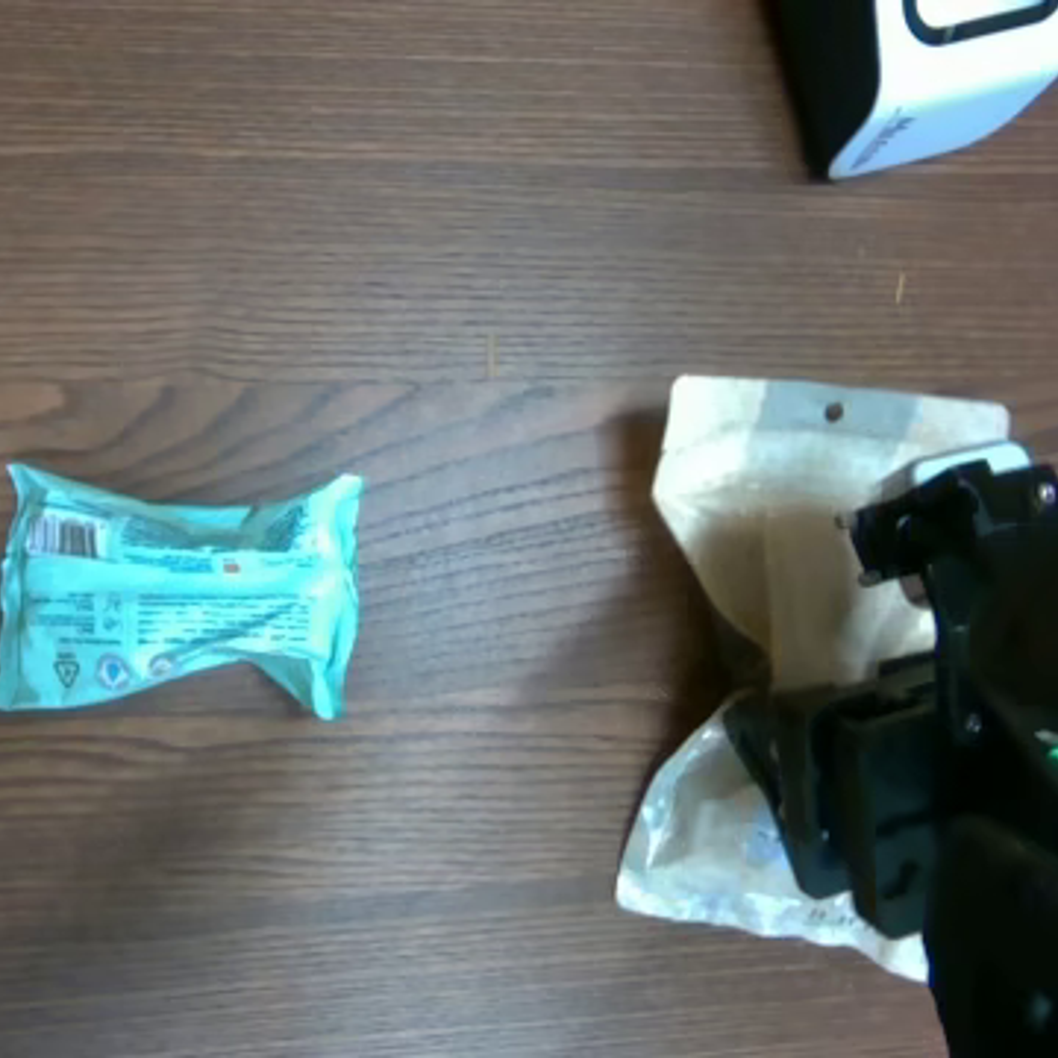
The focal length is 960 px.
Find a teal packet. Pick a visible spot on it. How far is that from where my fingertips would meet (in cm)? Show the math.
Where the fingertips would meet: at (401, 870), depth ~ 9.5 cm
Teal packet: at (154, 592), depth ~ 31.9 cm
Forward = object depth - fingertip depth = 31.9 - 9.5 = 22.4 cm
Right of the fingertips ~ -8.5 cm
Down from the fingertips ~ -1.4 cm
Straight-line distance = sqrt(forward**2 + right**2 + down**2) = sqrt(22.4**2 + (-8.5)**2 + (-1.4)**2) = 24.0 cm
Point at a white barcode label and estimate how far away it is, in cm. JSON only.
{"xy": [63, 533], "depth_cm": 32.2}
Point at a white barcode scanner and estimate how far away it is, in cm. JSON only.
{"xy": [912, 72], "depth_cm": 34.7}
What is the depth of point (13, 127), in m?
0.35
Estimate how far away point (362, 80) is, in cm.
37.7
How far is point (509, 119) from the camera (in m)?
0.39
